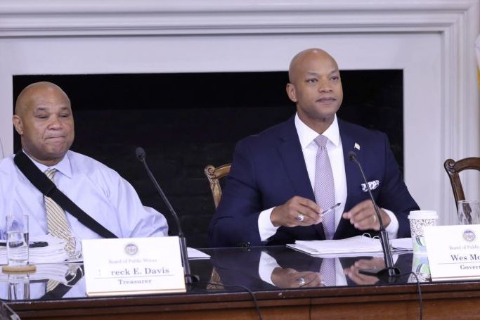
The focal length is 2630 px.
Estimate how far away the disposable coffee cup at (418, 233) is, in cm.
744.0
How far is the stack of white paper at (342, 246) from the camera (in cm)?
780.3
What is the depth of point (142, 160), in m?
7.240
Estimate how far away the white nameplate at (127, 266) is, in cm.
705.6
